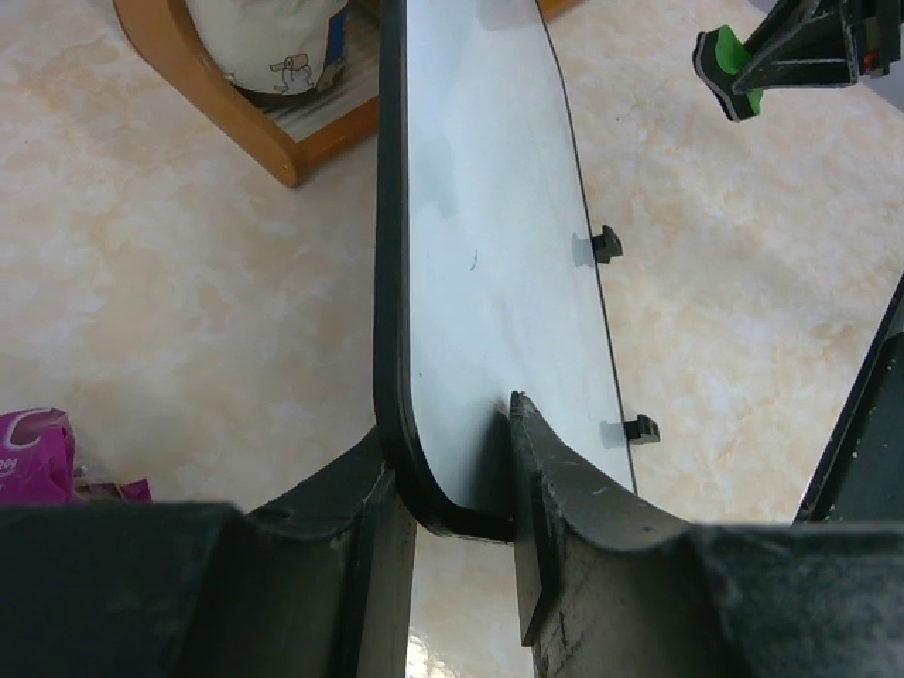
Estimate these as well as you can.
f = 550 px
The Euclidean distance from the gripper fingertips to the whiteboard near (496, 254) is 54 millimetres.
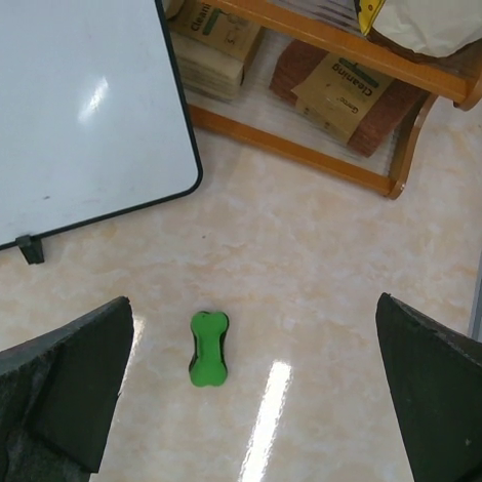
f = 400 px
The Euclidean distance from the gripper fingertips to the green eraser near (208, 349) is 274 millimetres.
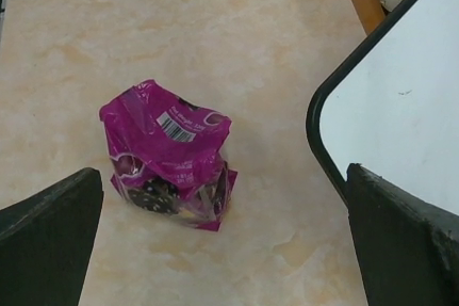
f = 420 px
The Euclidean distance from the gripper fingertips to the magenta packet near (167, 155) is 222 millimetres.
